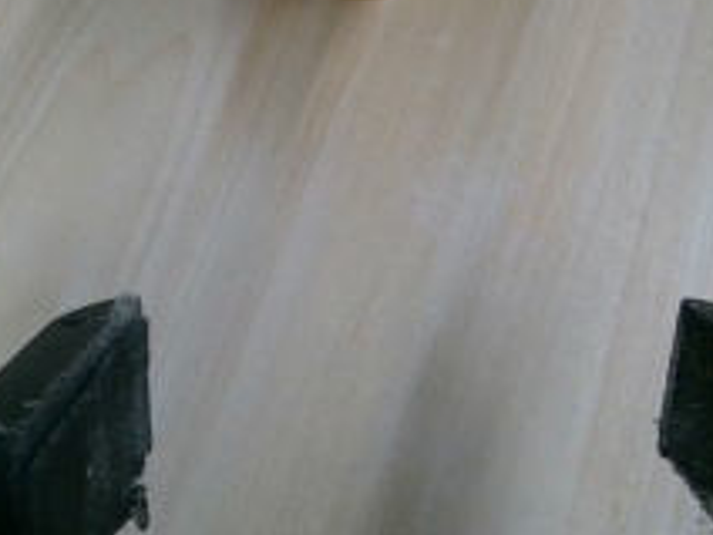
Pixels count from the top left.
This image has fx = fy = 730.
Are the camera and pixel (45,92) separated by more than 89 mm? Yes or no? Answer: yes
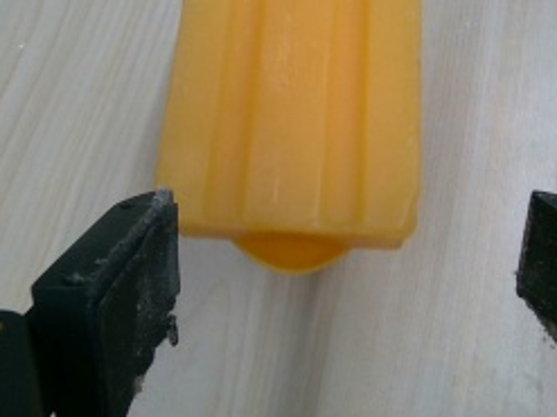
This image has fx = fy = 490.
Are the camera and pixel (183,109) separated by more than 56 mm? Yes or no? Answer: yes
